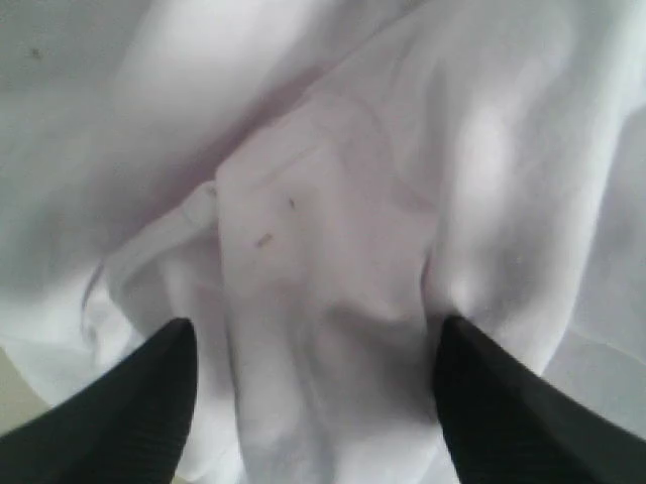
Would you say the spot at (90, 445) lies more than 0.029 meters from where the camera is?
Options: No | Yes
Yes

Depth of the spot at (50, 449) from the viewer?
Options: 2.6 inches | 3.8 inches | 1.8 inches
2.6 inches

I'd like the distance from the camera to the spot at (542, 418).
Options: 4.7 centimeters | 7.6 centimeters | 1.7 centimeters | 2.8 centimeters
7.6 centimeters

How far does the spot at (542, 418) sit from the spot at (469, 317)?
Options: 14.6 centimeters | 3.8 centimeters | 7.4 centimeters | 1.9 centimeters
3.8 centimeters

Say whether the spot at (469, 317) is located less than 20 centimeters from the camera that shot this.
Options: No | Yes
Yes

